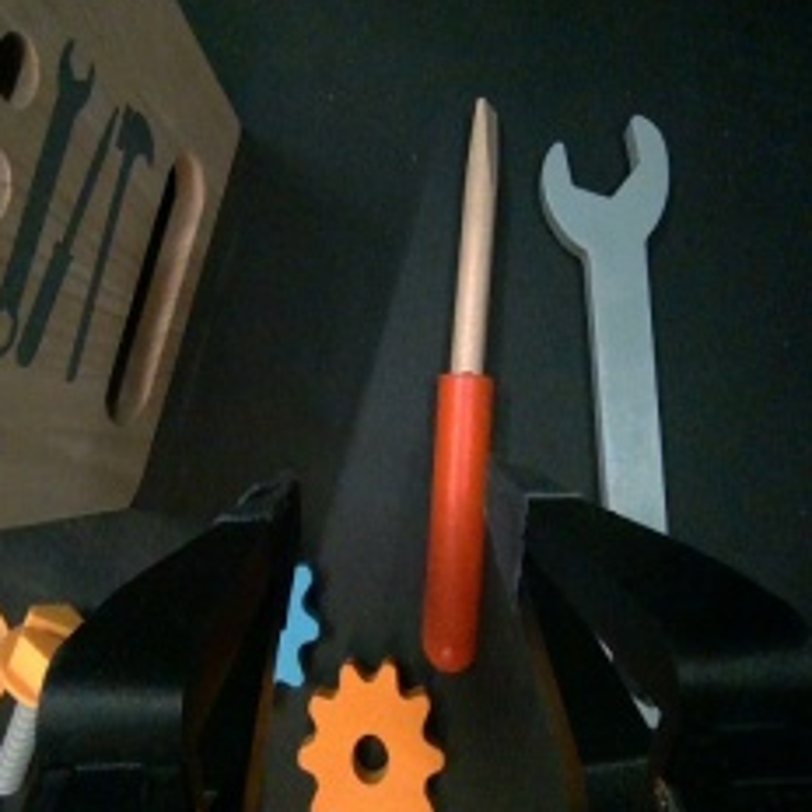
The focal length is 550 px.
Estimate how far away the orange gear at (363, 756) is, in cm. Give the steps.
True size ≈ 5.0 cm
Opposite edges: (302, 752), (442, 763)
Size in the image = √((442 - 302)² + (763 - 752)²) = 140 px
Distance = focal length · true size / size in the image = 550 · 5.0 / 140 = 19.6 cm
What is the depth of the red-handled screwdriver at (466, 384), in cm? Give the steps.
True size ≈ 1.7 cm
Opposite edges: (437, 383), (490, 386)
Size in the image = √((490 - 437)² + (386 - 383)²) = 53 px
Distance = focal length · true size / size in the image = 550 · 1.7 / 53 = 17.6 cm
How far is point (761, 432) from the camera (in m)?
0.184
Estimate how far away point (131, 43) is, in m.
0.142
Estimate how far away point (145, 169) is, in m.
0.164
